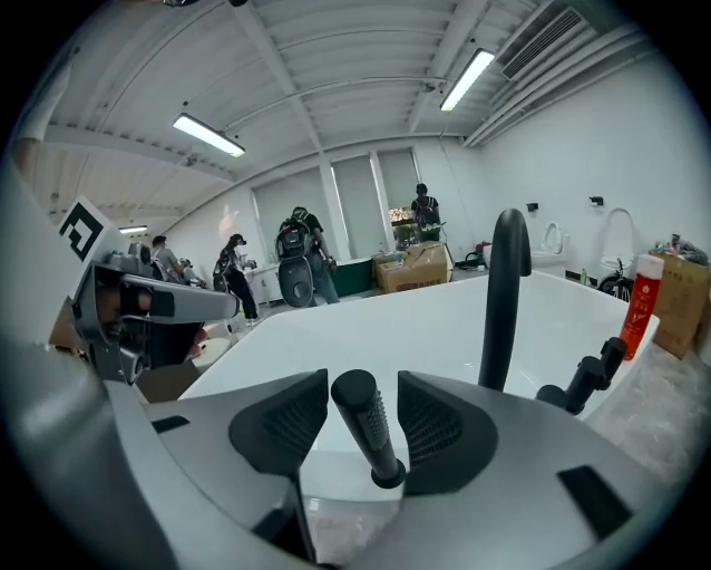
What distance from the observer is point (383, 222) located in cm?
374.4

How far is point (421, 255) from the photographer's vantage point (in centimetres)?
210.2

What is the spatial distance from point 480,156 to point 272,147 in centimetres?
498.6

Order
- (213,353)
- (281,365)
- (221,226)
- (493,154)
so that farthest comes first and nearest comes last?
(221,226)
(493,154)
(213,353)
(281,365)

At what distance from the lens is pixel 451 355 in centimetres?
74.1

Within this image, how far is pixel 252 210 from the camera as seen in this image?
3576 mm

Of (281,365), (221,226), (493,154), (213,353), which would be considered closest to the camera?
(281,365)

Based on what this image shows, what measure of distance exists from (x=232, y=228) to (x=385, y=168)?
4068 mm

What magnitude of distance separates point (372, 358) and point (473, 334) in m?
0.53

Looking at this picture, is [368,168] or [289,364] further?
[368,168]

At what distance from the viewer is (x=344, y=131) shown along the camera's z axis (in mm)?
2867

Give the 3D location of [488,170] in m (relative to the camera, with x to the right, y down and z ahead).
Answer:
(3.288, -2.833, 3.034)

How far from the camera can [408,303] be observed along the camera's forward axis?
814 mm

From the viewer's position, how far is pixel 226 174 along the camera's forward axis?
2.94 m

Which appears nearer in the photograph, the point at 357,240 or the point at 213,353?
the point at 213,353

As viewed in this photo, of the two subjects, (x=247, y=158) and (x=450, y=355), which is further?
(x=247, y=158)

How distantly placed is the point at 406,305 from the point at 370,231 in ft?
10.92

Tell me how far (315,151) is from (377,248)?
262.1 cm

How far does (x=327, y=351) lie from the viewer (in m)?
0.81

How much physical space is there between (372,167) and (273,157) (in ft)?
7.54

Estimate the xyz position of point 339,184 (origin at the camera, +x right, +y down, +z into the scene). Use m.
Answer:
(-0.378, -2.337, 3.590)

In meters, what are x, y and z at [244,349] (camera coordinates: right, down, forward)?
(-0.528, 0.309, 0.696)

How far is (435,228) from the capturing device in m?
2.84
